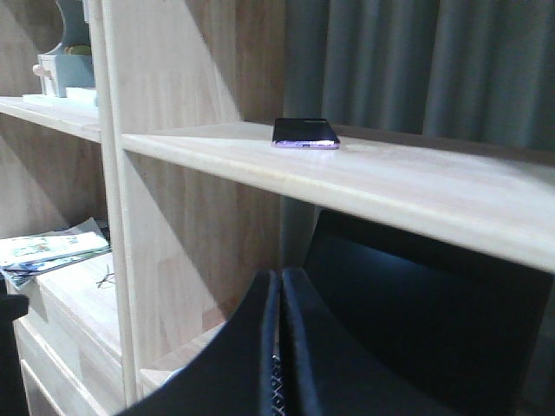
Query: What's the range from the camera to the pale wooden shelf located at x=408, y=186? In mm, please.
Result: 325 millimeters.
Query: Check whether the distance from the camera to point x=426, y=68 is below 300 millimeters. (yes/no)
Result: No.
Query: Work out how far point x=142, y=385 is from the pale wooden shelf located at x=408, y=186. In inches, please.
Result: 19.5 inches.
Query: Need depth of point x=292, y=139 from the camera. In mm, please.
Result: 477 millimeters.
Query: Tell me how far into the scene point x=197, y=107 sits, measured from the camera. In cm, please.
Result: 58.3 centimeters.
